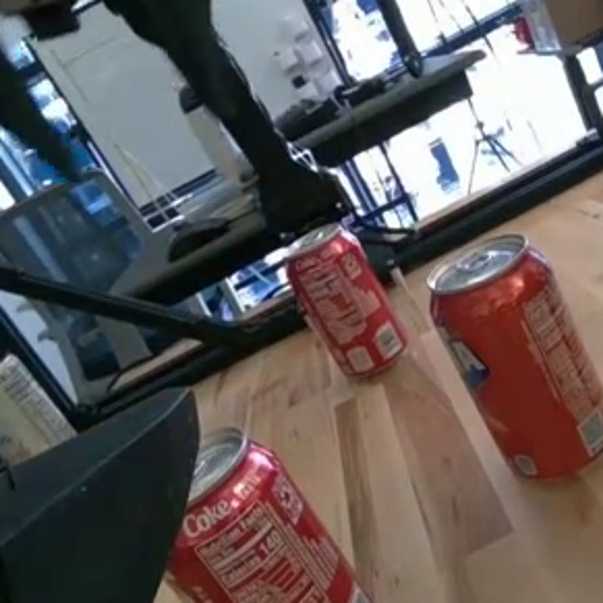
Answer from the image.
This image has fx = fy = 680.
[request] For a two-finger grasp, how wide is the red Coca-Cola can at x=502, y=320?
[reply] Around 6.1 cm.
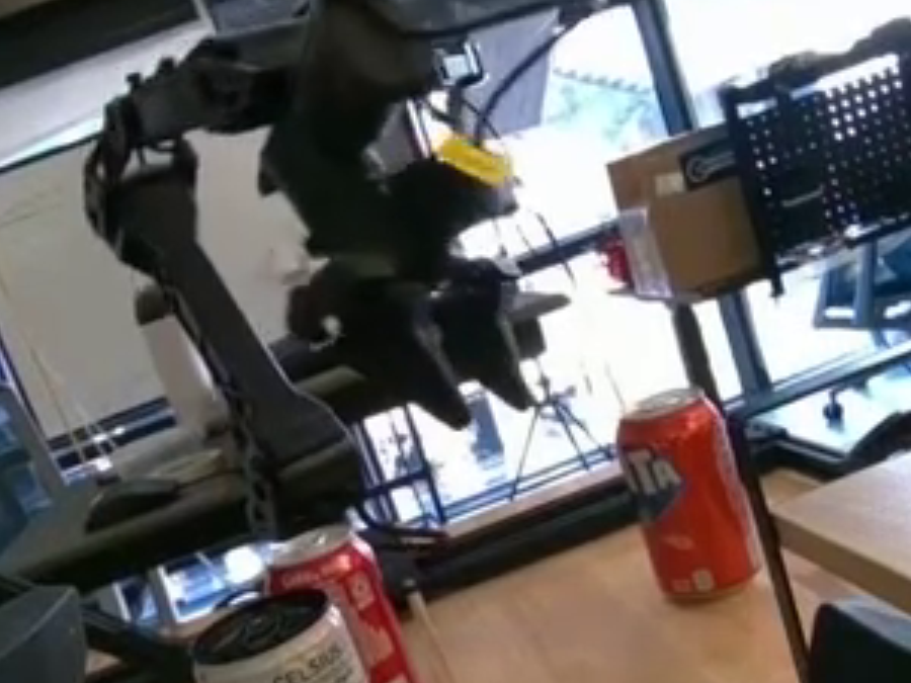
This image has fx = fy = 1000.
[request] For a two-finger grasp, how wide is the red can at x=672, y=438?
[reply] Around 6.3 cm.
